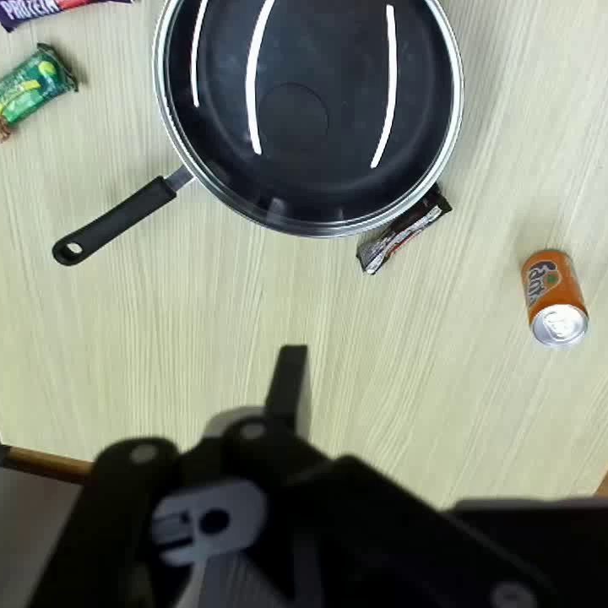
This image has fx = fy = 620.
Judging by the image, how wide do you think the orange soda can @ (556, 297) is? roughly 55 millimeters
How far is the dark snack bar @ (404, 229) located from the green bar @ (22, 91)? roughly 412 millimeters
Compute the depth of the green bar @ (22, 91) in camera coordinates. roughly 620 millimeters
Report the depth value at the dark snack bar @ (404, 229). roughly 655 millimeters
